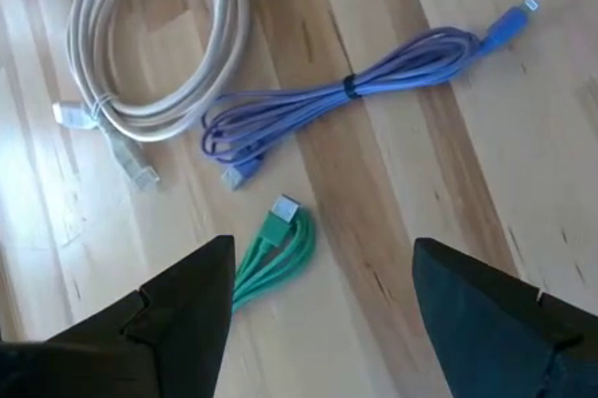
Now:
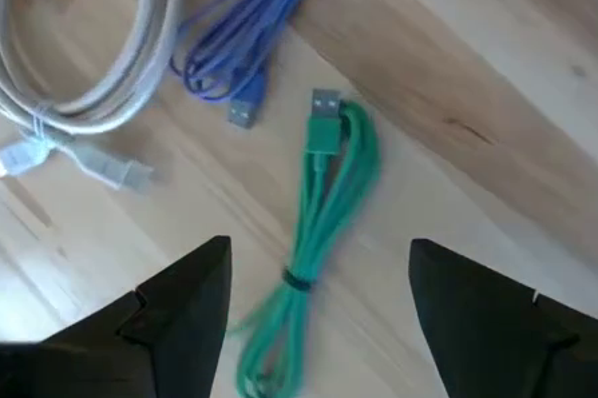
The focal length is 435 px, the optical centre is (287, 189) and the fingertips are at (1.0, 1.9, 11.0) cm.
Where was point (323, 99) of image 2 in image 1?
[285, 204]
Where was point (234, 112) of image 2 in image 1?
[230, 175]
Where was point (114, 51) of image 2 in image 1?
[172, 86]
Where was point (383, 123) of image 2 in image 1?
[322, 238]
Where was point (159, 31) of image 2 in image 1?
[208, 88]
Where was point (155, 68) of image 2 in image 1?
[195, 112]
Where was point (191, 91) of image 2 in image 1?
[205, 151]
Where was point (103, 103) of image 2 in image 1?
[147, 118]
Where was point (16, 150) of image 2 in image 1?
[75, 113]
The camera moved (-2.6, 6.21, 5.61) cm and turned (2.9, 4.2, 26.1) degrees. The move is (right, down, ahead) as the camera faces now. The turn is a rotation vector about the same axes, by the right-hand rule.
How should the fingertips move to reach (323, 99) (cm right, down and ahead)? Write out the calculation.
Match in image 1: (285, 204)
Lens distortion: small
With the camera's turn undone = (285, 204) rotated by (-2.9, -4.2, -26.1) degrees = (266, 232)
Parallax in y = 232 - 99 = 133 px
Pixels from centre = 232 - 189 = 43 px
Depth = (focal length · move down - pixels from centre · move ahead) / parallax = (435 · 6.21 - 43 · 5.61) / 133 = (2701.35 - 241.23) / 133 = 2460.12 / 133 = 18.5 cm
Right of the camera = (x - centre x) · depth / focal length = (323 - 287) · 18.5 / 435 = 1.5 cm
Down from the camera = (y - centre y) · depth / focal length = (99 - 189) · 18.5 / 435 = -3.8 cm
Offset = (right, down, depth) - fingertips = (1.5, -3.8, 18.5) - (1.0, 1.9, 11.0) = (0.5, -5.7, 7.5) cm
Between the fingers? no
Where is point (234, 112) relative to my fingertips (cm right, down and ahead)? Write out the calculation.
Match in image 1: (230, 175)
Lens distortion: small
With the camera's turn undone = (230, 175) rotated by (-2.9, -4.2, -26.1) degrees = (203, 230)
Parallax in y = 230 - 112 = 118 px
Pixels from centre = 230 - 189 = 41 px
Depth = (focal length · move down - pixels from centre · move ahead) / parallax = (435 · 6.21 - 41 · 5.61) / 118 = (2701.35 - 230.01) / 118 = 2471.34 / 118 = 20.9 cm
Right of the camera = (x - centre x) · depth / focal length = (234 - 287) · 20.9 / 435 = -2.5 cm
Down from the camera = (y - centre y) · depth / focal length = (112 - 189) · 20.9 / 435 = -3.7 cm
Offset = (right, down, depth) - fingertips = (-2.5, -3.7, 20.9) - (1.0, 1.9, 11.0) = (-3.5, -5.6, 9.9) cm
Between the fingers? no
